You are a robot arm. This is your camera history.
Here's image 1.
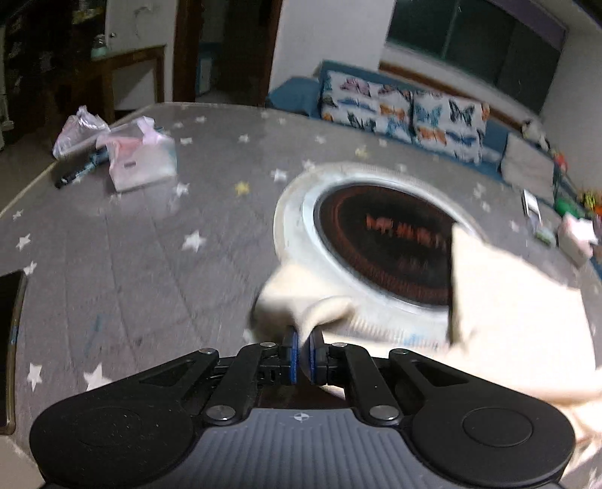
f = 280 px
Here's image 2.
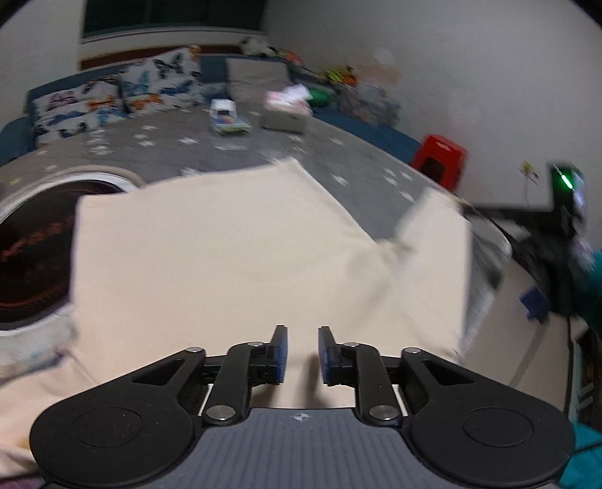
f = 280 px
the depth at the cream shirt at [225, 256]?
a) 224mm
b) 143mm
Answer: a)
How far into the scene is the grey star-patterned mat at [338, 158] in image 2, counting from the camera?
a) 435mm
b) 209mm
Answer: a)
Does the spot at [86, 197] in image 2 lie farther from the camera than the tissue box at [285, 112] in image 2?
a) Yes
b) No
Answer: b)
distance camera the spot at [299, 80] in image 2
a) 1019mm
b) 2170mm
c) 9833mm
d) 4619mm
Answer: b)
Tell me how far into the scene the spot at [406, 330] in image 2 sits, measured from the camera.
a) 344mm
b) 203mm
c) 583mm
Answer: b)
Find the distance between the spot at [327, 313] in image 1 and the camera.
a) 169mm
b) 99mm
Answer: a)
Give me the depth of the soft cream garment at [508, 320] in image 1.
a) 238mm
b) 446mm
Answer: a)
